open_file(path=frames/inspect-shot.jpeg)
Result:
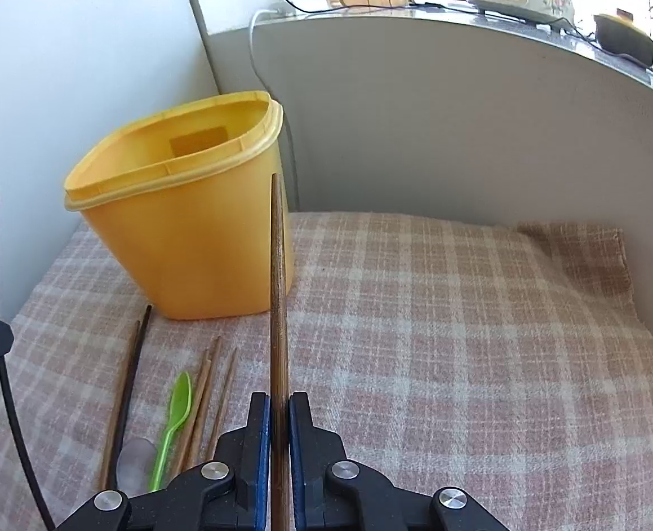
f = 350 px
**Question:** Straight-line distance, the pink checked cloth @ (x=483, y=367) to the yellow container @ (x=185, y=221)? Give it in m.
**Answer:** 0.209

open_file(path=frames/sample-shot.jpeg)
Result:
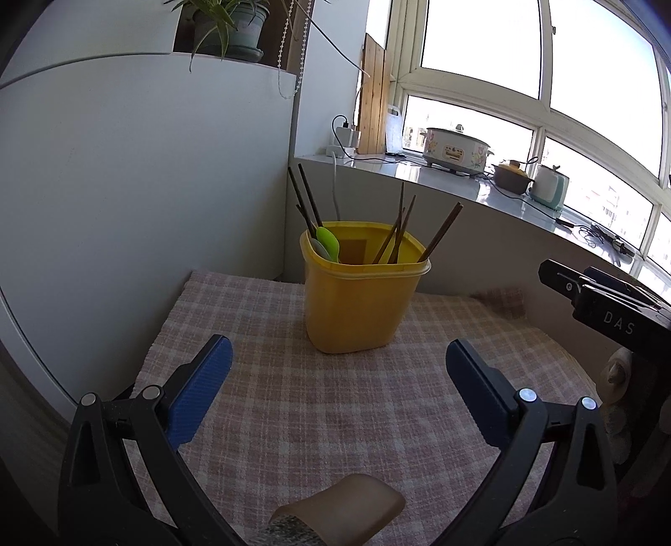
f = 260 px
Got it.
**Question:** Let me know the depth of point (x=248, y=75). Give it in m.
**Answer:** 0.352

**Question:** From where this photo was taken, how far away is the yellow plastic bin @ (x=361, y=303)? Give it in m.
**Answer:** 0.271

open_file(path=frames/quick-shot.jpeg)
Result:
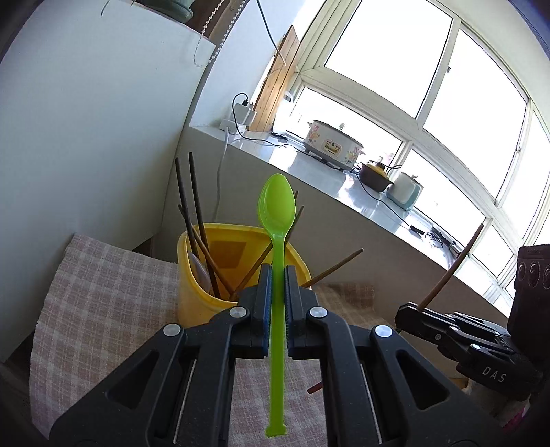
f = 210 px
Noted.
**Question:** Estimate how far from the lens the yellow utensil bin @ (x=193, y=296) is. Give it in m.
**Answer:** 0.164

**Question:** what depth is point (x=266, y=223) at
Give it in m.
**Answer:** 0.126

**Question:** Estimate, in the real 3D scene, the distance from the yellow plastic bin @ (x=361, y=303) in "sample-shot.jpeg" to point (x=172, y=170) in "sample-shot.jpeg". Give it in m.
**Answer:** 0.330

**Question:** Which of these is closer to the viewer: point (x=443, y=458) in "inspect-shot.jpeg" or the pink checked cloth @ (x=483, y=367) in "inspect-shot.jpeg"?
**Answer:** point (x=443, y=458) in "inspect-shot.jpeg"

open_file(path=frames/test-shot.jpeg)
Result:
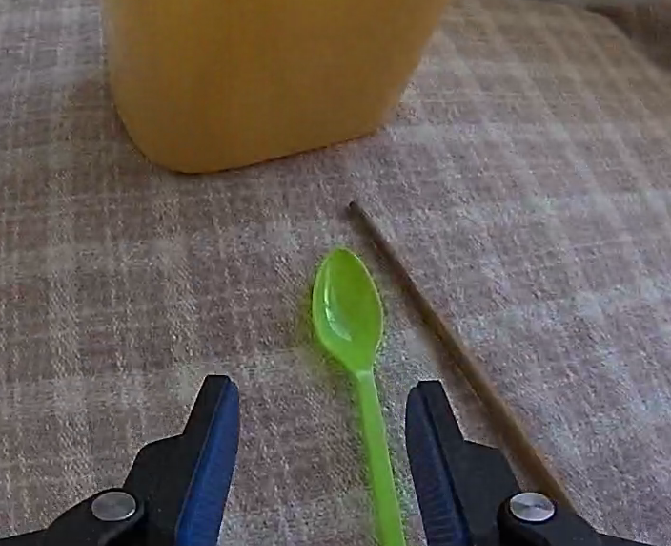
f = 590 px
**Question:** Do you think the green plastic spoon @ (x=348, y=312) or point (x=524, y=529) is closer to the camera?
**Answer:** point (x=524, y=529)

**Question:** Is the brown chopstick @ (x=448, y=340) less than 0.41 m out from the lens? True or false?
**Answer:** true

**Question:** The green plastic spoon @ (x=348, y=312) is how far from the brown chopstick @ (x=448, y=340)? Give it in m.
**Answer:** 0.037

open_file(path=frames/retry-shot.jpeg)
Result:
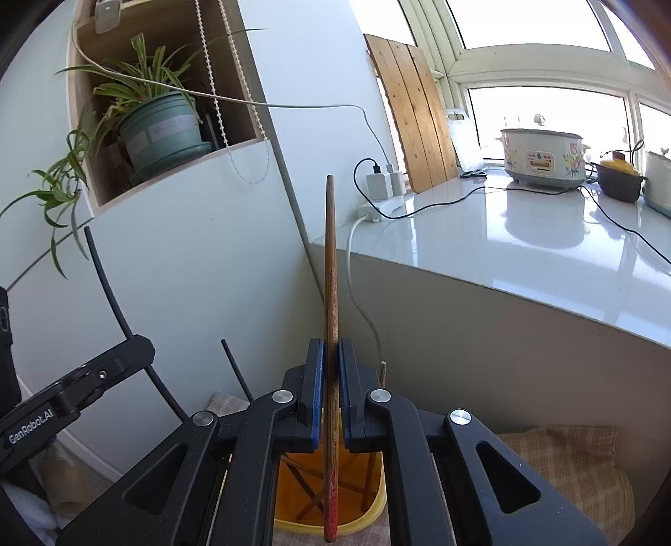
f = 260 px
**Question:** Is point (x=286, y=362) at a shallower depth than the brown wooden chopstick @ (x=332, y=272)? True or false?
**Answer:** false

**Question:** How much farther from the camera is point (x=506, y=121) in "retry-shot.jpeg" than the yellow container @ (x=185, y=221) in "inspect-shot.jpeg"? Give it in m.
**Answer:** 0.440

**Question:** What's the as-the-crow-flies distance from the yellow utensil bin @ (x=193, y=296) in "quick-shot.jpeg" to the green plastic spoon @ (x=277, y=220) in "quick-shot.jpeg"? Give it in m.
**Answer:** 0.104

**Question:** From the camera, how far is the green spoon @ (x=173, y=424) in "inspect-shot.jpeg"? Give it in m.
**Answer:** 0.188

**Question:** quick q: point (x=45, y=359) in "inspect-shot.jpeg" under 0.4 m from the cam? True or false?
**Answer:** true

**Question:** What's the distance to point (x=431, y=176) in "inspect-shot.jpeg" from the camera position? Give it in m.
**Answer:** 0.358

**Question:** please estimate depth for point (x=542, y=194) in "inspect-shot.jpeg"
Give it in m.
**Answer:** 0.276

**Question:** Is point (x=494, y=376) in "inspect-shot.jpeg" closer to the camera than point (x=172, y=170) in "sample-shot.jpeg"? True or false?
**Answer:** true

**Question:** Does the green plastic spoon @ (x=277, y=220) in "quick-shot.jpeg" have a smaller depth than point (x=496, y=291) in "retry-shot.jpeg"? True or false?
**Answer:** true

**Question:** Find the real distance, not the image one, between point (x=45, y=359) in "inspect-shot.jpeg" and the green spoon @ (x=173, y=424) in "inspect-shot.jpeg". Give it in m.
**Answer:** 0.180

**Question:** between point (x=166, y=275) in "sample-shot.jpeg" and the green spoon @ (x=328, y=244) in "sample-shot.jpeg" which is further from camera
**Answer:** point (x=166, y=275) in "sample-shot.jpeg"

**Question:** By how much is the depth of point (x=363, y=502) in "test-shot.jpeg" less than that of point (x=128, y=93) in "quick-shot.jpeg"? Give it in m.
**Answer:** 0.058

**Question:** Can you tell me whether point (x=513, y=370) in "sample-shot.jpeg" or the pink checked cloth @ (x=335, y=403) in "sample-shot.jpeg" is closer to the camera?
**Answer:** pink checked cloth @ (x=335, y=403) in "sample-shot.jpeg"

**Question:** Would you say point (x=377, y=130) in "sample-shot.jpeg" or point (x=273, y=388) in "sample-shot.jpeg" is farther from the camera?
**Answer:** point (x=377, y=130) in "sample-shot.jpeg"

